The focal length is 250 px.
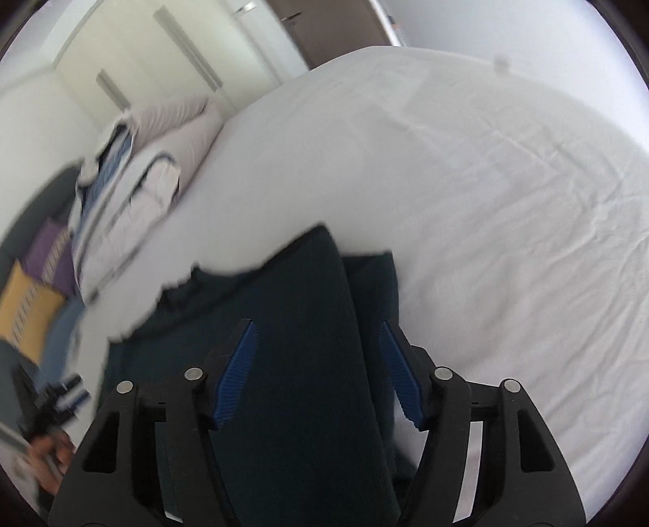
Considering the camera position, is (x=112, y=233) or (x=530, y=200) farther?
(x=112, y=233)

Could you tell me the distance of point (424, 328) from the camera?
143mm

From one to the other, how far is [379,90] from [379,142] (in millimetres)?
179

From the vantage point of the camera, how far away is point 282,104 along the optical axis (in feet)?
1.923

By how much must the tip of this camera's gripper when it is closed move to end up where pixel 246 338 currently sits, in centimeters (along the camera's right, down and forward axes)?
(-3.1, -0.5, -3.0)

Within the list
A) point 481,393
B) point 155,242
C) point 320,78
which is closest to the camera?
point 481,393

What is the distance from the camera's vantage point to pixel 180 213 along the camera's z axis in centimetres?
44.8

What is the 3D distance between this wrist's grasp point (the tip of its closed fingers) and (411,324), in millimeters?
62

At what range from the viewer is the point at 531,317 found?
108 mm

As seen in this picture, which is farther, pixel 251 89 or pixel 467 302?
pixel 251 89

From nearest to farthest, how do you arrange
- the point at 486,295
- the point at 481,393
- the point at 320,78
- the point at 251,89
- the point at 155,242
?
the point at 481,393
the point at 486,295
the point at 155,242
the point at 320,78
the point at 251,89

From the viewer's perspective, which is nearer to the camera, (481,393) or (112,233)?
(481,393)

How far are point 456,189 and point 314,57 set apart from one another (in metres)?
2.543

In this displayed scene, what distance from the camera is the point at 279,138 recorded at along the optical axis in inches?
15.86

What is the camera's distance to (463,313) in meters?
0.135

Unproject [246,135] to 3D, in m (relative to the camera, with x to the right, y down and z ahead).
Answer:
(-0.182, -0.321, 0.558)

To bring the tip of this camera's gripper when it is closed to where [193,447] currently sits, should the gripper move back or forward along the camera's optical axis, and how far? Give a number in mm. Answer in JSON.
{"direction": "back", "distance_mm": 85}

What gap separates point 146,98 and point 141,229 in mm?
1912

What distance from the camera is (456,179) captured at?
184mm

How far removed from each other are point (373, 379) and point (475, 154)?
21.0cm

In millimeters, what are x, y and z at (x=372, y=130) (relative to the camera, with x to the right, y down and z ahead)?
(65, -158, 268)

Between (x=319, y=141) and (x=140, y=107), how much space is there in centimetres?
68.6

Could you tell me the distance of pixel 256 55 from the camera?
4.876ft

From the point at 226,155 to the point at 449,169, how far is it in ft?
1.647

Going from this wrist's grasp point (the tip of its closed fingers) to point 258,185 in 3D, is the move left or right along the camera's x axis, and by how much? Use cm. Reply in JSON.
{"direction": "left", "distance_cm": 8.3}

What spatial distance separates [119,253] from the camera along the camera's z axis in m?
0.527

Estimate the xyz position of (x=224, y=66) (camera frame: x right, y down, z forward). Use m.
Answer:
(-0.755, -1.585, 1.469)
